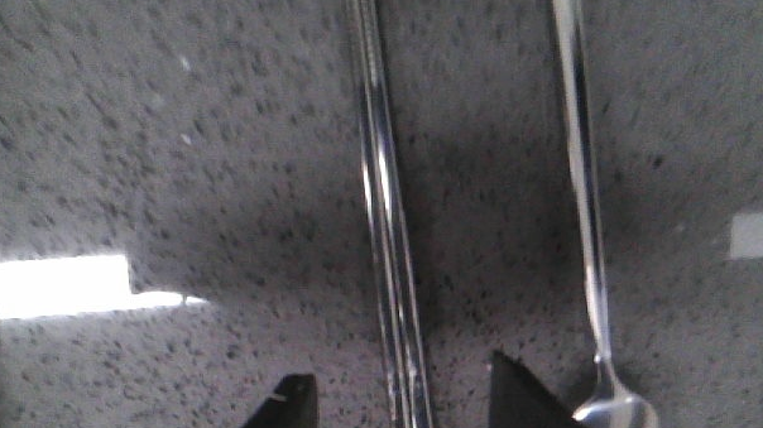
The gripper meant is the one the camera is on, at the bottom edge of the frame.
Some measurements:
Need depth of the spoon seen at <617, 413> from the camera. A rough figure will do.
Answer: 8 inches
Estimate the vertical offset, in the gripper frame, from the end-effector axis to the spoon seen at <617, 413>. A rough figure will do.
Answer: down: 2 inches
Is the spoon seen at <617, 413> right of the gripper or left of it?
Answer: right
